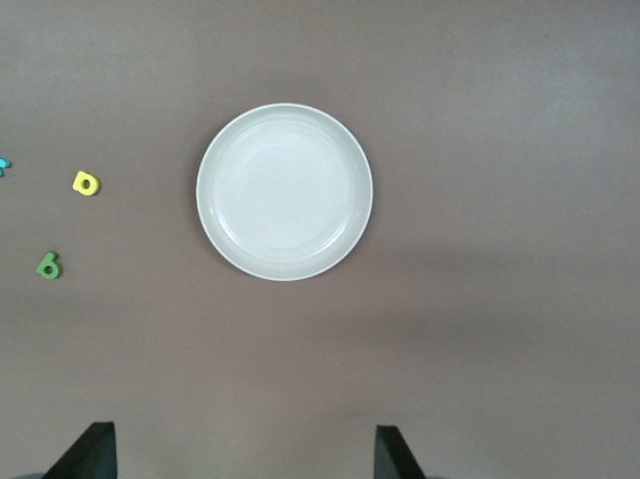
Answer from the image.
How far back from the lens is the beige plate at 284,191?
514 mm.
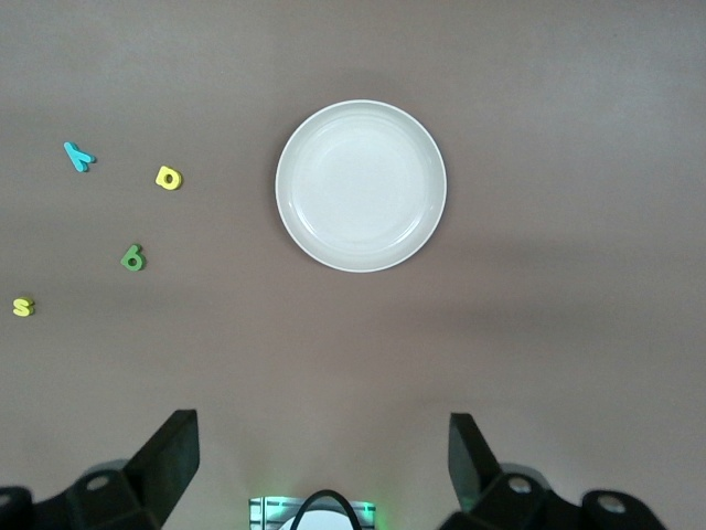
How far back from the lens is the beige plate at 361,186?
514 mm.
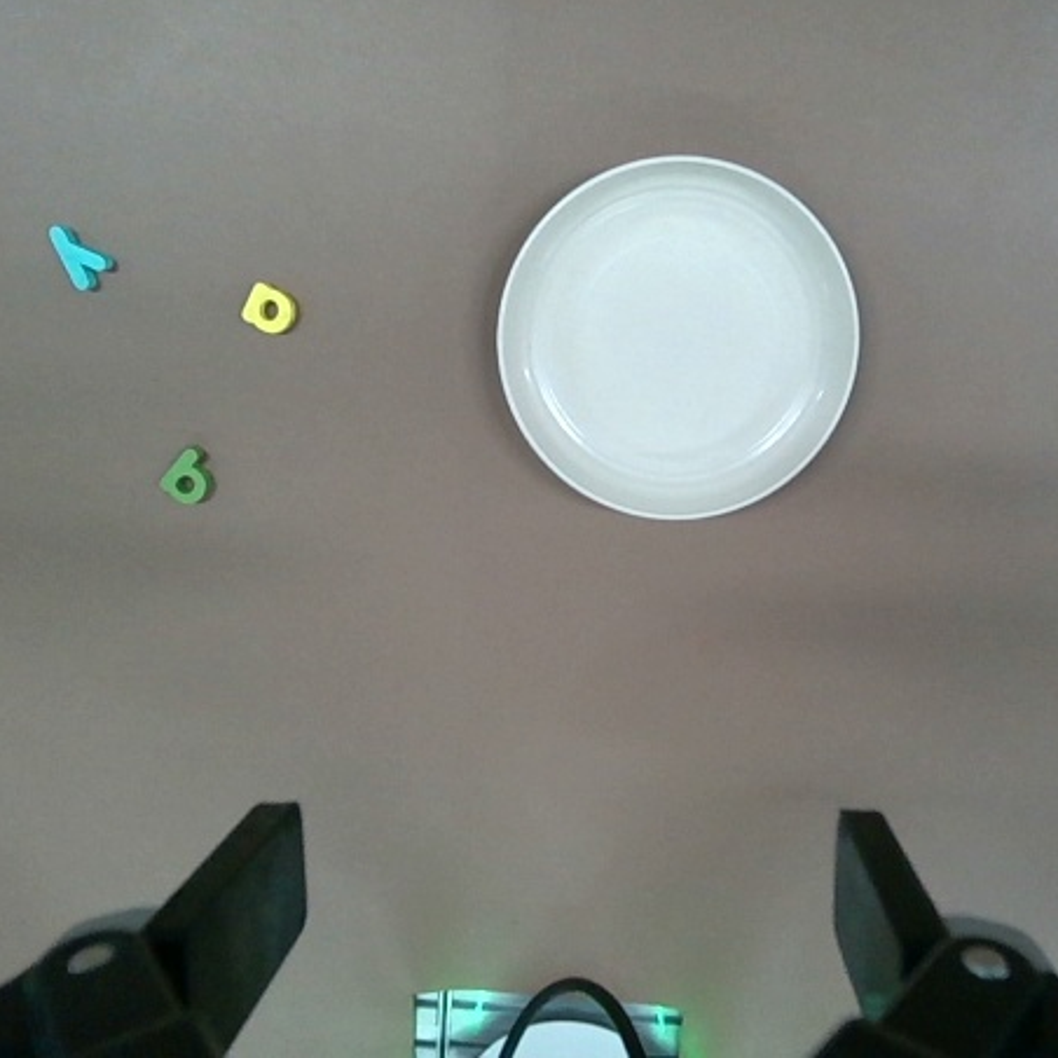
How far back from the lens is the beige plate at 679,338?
515 mm.
